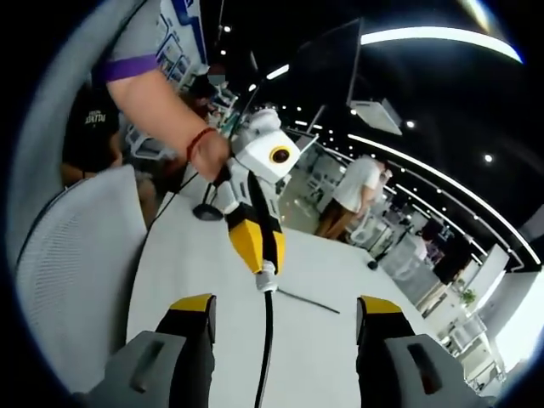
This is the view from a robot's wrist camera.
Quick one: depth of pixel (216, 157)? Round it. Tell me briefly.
Pixel (216, 157) is at a depth of 0.22 meters.

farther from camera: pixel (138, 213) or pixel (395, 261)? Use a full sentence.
From the camera's viewpoint, the farther of pixel (138, 213) and pixel (395, 261) is pixel (395, 261).

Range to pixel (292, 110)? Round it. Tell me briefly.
The depth at pixel (292, 110) is 4.34 meters.

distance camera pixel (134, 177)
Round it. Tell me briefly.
The distance from the camera to pixel (134, 177) is 0.27 meters.

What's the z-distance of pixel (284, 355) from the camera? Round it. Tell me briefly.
The camera sees pixel (284, 355) at a depth of 0.26 meters.

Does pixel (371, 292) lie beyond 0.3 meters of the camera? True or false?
true

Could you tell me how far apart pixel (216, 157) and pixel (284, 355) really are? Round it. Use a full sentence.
Pixel (284, 355) lies at a distance from pixel (216, 157) of about 0.35 meters.

